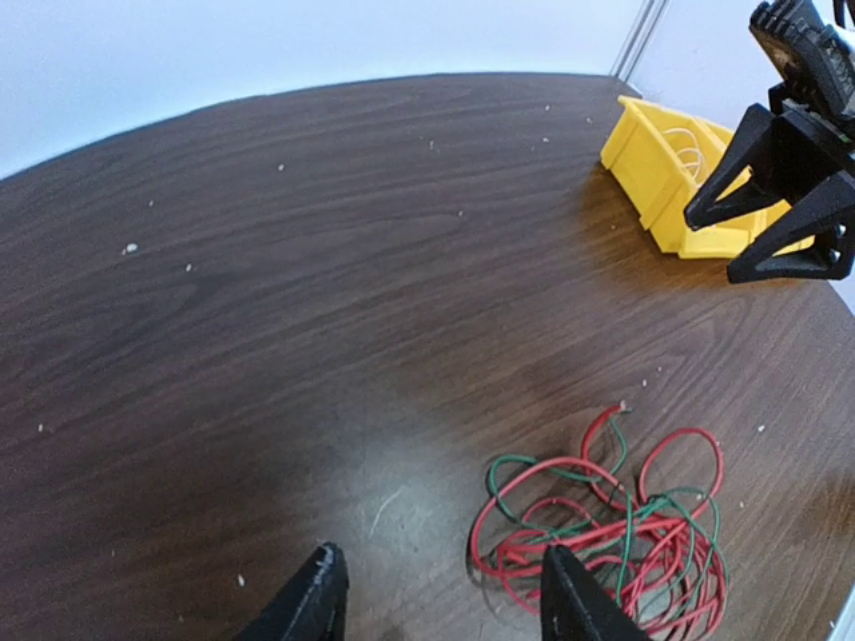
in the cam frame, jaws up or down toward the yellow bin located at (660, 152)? up
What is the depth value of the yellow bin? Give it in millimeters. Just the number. 357
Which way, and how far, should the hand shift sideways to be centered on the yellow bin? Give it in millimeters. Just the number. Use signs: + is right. 200
